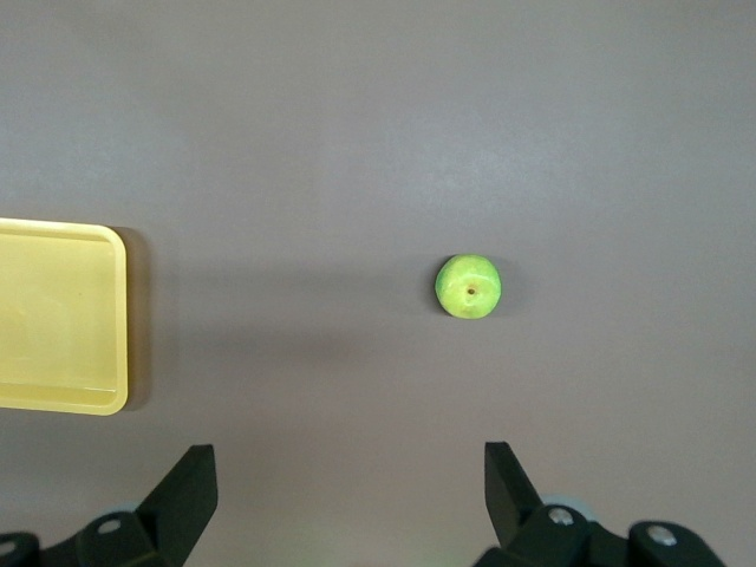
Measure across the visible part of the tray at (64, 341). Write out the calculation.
True size ≈ 26.1 cm
Edges: (63, 223), (63, 411)
Apparent size = 411 - 223 = 188 px
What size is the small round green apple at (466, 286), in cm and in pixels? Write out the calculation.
True size ≈ 8.0 cm
Edges: (435, 286), (501, 286)
Apparent size = 501 - 435 = 66 px
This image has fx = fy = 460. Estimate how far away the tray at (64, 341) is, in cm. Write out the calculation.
Depth = focal length * true size / apparent size = 460 * 26.1 / 188 = 63.9 cm
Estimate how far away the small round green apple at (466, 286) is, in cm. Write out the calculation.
Depth = focal length * true size / apparent size = 460 * 8.0 / 66 = 55.8 cm
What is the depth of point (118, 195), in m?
0.612
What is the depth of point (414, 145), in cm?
58.6
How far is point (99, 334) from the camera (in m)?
0.639
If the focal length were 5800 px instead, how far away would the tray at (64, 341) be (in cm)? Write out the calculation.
Depth = focal length * true size / apparent size = 5800 * 26.1 / 188 = 805.2 cm
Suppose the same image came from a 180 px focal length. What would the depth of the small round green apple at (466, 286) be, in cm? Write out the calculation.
Depth = focal length * true size / apparent size = 180 * 8.0 / 66 = 21.8 cm
